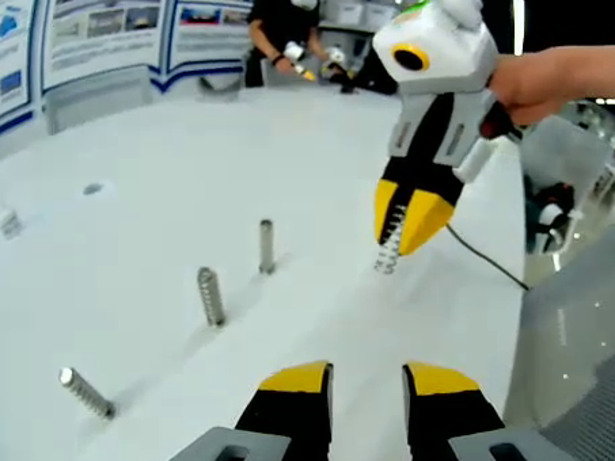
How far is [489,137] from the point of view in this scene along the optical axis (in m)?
0.160

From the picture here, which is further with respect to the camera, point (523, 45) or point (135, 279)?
point (523, 45)

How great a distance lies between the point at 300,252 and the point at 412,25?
243mm

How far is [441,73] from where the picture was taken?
153mm

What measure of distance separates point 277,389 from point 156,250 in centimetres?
26.3

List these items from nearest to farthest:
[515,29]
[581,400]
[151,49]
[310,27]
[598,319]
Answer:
[581,400], [598,319], [310,27], [151,49], [515,29]

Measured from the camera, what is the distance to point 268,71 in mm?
1265

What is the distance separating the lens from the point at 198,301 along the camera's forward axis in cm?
24.4

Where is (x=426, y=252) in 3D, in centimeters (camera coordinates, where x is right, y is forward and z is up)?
(14.6, 33.3, -2.8)

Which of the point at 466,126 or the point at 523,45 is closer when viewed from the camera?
the point at 466,126

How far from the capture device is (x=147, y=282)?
252 mm

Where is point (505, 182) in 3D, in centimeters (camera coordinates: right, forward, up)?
(50.4, 60.7, 12.7)

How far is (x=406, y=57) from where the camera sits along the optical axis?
0.510 feet

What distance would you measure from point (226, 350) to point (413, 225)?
0.169 m

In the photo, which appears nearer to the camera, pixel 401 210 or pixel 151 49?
pixel 401 210

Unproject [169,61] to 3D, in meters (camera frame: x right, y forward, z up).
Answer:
(-1.115, 1.734, 1.241)

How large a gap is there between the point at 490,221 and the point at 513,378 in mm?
302

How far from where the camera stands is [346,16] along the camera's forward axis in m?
2.063

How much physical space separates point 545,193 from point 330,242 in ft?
3.142

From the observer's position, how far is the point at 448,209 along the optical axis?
17.5cm

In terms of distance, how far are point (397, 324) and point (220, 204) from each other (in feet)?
0.880

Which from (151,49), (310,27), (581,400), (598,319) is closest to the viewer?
(581,400)

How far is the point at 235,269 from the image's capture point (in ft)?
0.928
